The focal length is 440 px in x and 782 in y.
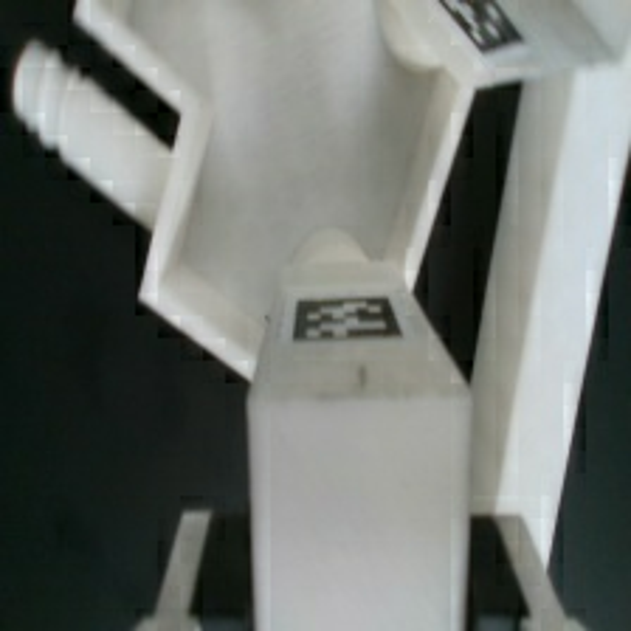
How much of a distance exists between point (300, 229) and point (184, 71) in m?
0.047

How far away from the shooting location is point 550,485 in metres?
0.139

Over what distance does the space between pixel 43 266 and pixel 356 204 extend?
0.345ft

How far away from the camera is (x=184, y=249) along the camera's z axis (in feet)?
0.500

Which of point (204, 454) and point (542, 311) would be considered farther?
point (204, 454)

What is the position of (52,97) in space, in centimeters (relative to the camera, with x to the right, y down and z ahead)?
(-8.5, -3.8, 14.1)

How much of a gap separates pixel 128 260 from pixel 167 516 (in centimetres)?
5.3

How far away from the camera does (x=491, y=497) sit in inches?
5.53

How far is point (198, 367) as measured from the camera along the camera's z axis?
156 mm

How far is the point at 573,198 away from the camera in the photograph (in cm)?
13.1

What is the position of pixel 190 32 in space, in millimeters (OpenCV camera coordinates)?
(-42, -50, 143)

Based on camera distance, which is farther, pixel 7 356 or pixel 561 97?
pixel 7 356

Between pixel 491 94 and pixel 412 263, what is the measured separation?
4.3 centimetres

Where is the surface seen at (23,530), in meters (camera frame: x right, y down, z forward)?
(-0.105, 0.044, 0.158)

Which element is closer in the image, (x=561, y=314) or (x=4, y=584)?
(x=561, y=314)

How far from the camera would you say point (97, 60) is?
0.143 meters

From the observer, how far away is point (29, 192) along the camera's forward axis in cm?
14.6

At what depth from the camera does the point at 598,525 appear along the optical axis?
173 millimetres

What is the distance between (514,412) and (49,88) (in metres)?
0.156

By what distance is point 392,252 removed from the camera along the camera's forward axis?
15.5 cm

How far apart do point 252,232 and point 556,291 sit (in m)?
0.097
